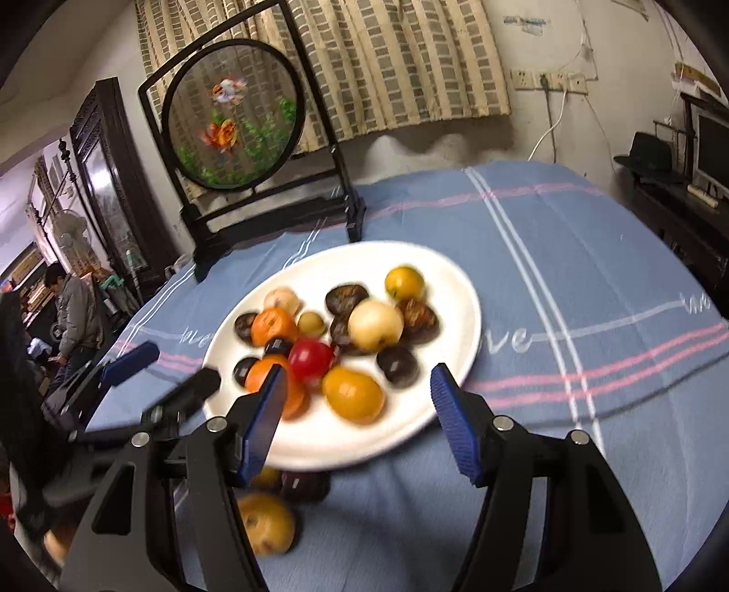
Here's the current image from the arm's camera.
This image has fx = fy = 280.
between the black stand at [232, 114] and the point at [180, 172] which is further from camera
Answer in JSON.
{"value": "point at [180, 172]"}
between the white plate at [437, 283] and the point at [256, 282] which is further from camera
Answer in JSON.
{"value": "point at [256, 282]"}
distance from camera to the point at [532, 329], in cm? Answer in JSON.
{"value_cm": 19.0}
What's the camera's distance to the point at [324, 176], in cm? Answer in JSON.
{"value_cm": 43.0}
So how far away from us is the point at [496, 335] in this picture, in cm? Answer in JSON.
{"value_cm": 20.1}
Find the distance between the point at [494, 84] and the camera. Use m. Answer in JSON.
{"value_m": 0.617}
